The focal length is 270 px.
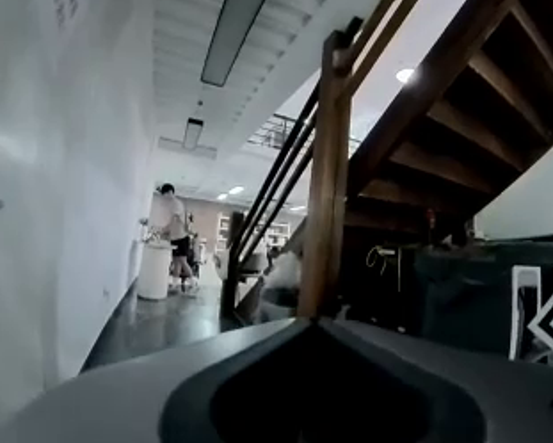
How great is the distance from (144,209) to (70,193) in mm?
3660

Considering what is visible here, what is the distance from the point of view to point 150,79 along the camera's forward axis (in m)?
2.442

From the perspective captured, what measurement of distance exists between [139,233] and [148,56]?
2758 mm

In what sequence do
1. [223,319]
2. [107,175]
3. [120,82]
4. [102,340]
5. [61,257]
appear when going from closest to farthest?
[61,257], [120,82], [107,175], [102,340], [223,319]

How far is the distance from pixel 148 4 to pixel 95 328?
2351 mm

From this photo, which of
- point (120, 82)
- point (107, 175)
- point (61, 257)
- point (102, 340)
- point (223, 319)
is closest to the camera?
point (61, 257)

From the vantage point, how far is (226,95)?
9.609 feet

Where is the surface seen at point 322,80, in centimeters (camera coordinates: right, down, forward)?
(27.1, -85.8, 147.7)

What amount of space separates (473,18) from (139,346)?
3034 millimetres

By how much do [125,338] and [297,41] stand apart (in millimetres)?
2914

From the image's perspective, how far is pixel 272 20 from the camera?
1.690 meters

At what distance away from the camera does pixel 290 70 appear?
2.088 meters

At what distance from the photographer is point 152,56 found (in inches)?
86.01

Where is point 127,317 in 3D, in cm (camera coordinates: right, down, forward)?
(-162.1, 106.0, 273.0)

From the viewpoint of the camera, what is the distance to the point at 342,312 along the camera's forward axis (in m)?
1.708

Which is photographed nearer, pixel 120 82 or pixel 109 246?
pixel 120 82

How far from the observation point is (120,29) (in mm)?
1065

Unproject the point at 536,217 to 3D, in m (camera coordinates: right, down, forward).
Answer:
(1.763, 0.029, 1.355)

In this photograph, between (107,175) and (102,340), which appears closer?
(107,175)

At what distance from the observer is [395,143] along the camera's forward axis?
1103mm

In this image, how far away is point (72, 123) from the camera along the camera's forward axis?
2.938ft

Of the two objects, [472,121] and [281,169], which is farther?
[281,169]

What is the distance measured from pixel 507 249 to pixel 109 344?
2.664 m
